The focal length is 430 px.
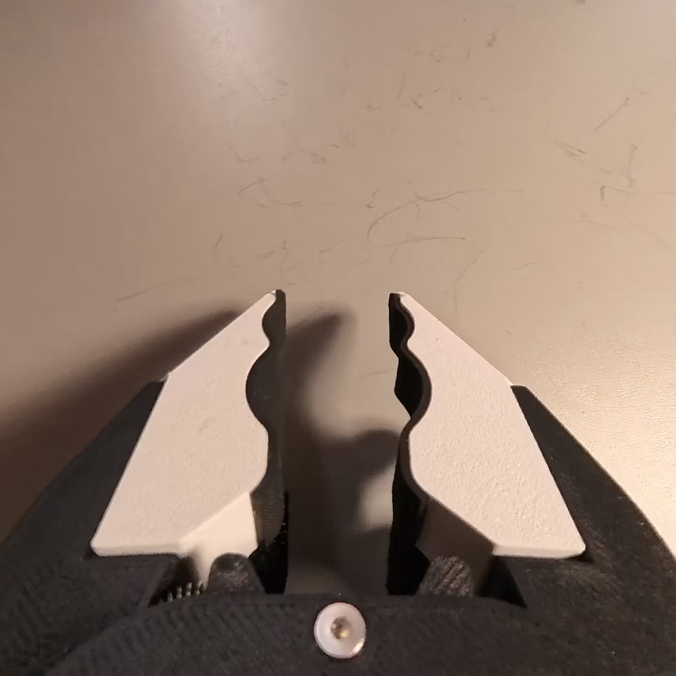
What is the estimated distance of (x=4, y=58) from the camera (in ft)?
0.702

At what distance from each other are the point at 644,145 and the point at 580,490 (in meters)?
0.207

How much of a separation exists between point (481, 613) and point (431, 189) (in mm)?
175

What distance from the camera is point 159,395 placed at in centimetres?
9.1

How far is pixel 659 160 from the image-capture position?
20.1 cm

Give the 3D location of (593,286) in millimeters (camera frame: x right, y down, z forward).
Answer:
(107, -22, 178)

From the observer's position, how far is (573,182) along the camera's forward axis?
19.5 cm

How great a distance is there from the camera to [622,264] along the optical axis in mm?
181

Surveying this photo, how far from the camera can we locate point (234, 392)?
92mm

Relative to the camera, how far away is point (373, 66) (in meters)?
0.218

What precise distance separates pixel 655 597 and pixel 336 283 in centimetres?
13.9

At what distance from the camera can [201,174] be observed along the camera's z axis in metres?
0.193

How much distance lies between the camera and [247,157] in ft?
0.645

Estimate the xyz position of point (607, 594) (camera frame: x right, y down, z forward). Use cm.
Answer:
(3.7, 3.5, 5.9)

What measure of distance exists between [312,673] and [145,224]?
0.180m

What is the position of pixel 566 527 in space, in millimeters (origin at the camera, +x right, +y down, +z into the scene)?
(36, 30, 67)
